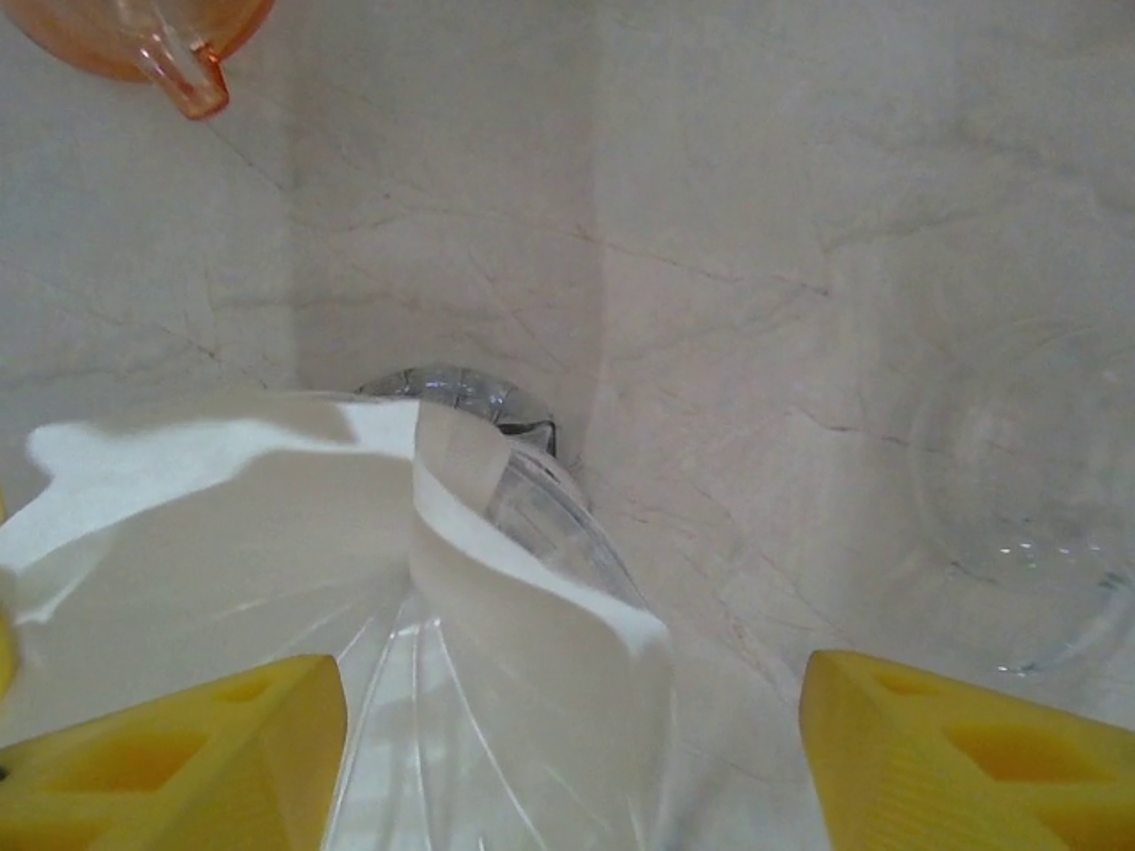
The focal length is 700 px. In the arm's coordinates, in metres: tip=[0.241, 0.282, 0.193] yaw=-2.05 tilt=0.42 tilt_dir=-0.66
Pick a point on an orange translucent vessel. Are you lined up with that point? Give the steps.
Orange translucent vessel: at (151, 31)
Where the gripper would land: (530, 495)
Gap right in the picture ≈ -0.106 m
Gap up in the picture ≈ 0.142 m
Picture right, in the arm's axes = (cos(yaw), sin(yaw)) = (cos(-2.05), sin(-2.05)) = (-0.461, -0.887)
Picture up, in the arm's axes = (-sin(yaw), cos(yaw)) = (0.887, -0.461)
Move = gap right * picture right + gap up * picture up = -0.106 * (-0.461, -0.887) + 0.142 * (0.887, -0.461) = (0.175, 0.029) m
Target = tip + move = (0.241, 0.282) + (0.175, 0.029) = (0.416, 0.311) m
Distance to move = sqrt(0.175^2 + 0.029^2) = 0.177 m
Lined up (within 0.02 m)? 0.177 >= 0.02, so no
